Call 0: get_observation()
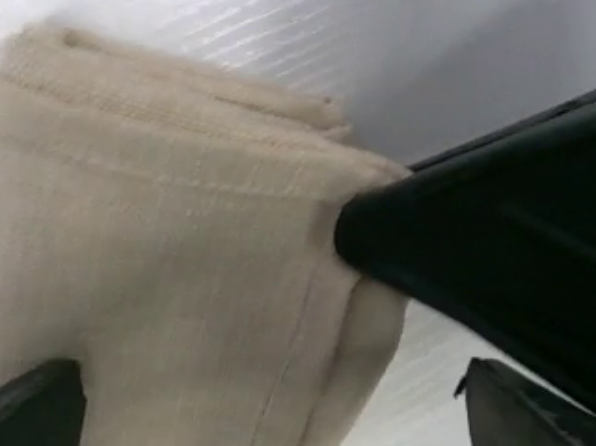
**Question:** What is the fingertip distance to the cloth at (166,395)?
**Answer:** 30mm

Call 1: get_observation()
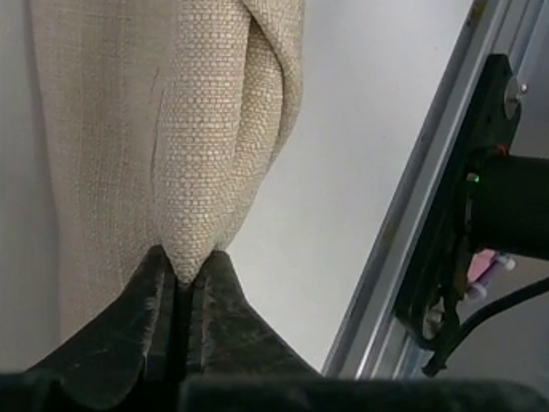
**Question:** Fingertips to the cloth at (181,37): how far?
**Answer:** 53mm

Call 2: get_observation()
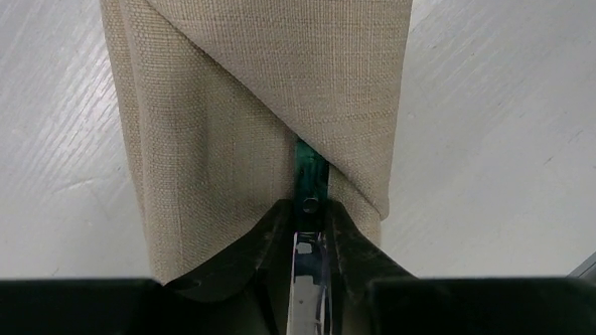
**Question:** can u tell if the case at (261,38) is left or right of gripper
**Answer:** left

